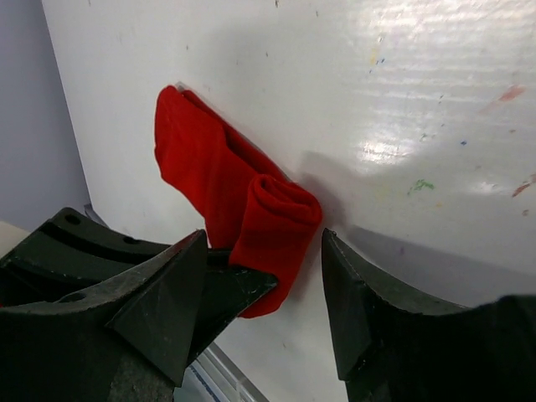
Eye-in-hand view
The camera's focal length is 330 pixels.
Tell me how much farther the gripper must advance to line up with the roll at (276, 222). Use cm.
The roll at (276, 222) is 0.9cm ahead.
